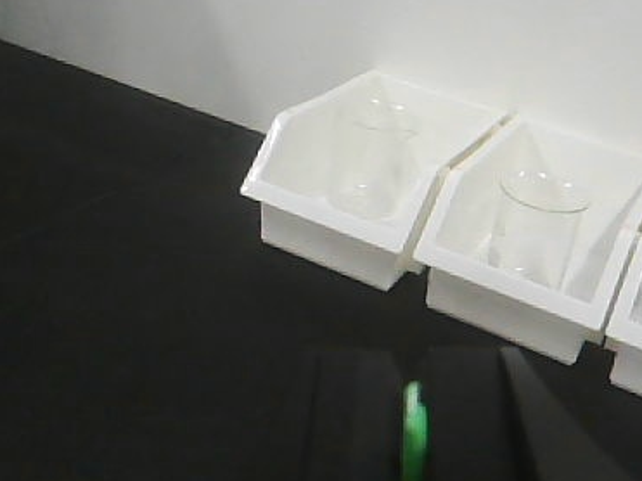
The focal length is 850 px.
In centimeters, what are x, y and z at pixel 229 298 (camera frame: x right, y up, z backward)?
(-7.1, -4.5, -68.9)

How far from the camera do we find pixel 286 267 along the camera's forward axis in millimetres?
738

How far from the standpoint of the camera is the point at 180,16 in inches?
38.53

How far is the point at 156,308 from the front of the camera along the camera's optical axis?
2.189ft

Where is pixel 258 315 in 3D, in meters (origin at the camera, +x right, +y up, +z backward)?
(-0.047, -0.058, -0.675)

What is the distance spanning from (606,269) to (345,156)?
305 millimetres

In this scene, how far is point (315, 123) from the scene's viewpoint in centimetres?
78.0

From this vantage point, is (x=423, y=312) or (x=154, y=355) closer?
(x=154, y=355)

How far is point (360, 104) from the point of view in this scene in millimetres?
843

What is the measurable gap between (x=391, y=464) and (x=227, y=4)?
0.901 m

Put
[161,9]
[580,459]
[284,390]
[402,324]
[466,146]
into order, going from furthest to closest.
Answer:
[161,9], [466,146], [402,324], [284,390], [580,459]

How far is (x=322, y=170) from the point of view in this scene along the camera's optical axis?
810 mm

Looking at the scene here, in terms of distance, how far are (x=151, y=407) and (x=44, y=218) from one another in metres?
0.257

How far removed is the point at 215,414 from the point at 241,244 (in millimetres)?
215

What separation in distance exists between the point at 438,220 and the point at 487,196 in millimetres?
69

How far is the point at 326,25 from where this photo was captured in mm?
892

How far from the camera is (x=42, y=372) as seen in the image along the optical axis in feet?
1.946

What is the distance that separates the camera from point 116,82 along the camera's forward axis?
41.51 inches

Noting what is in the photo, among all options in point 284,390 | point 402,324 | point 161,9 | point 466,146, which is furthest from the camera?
point 161,9

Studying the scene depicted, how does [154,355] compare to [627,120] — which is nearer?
[154,355]

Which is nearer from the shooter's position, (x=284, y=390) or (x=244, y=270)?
(x=284, y=390)

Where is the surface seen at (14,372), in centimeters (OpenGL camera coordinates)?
(-19.7, -8.5, -59.0)

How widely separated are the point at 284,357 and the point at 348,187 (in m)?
0.260
